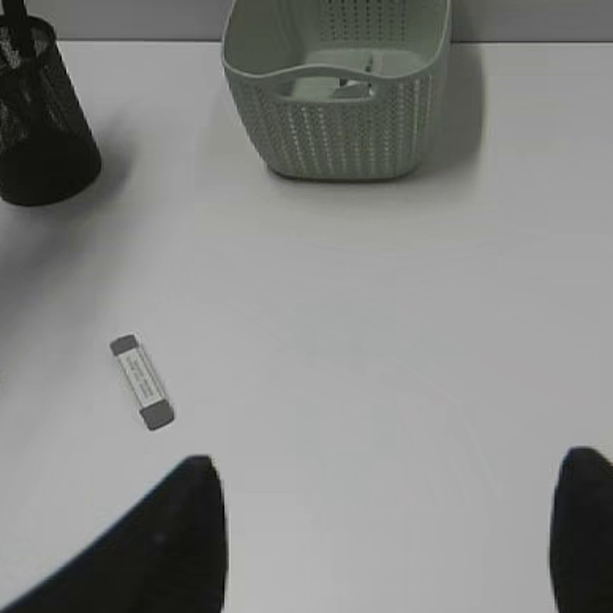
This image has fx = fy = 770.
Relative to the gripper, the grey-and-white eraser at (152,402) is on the left.
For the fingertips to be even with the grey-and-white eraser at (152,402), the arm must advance 278 mm.
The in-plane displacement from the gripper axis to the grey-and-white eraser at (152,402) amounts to 126 mm to the left and 128 mm down.
